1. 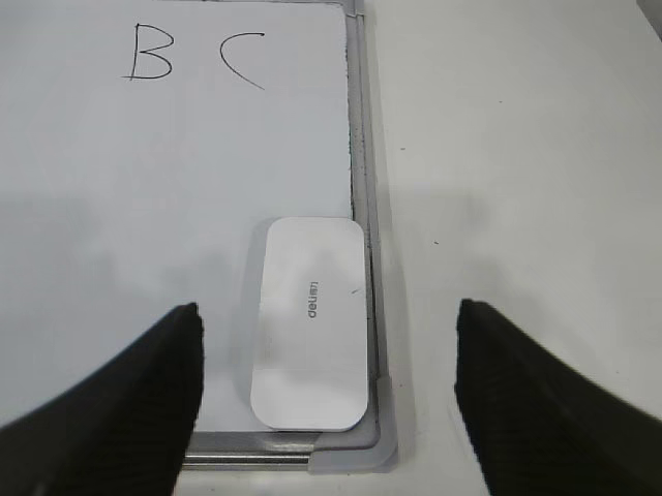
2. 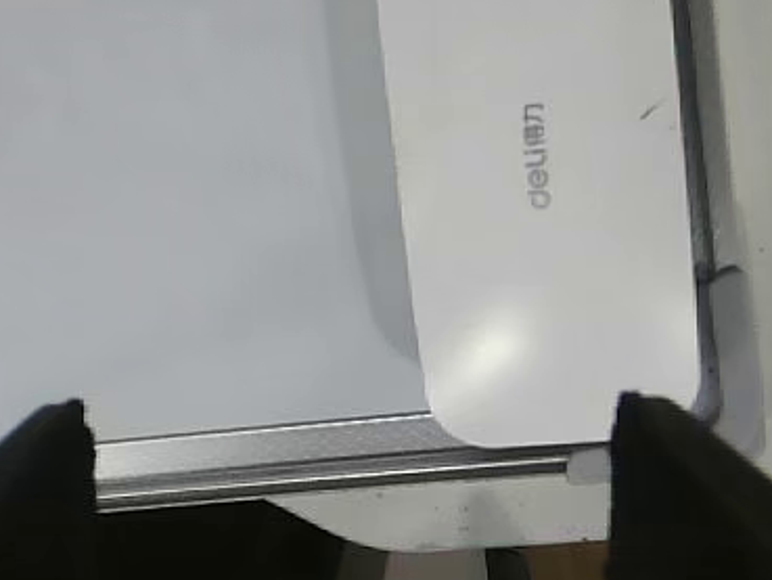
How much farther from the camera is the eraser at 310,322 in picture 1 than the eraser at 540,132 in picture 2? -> 2.5 inches
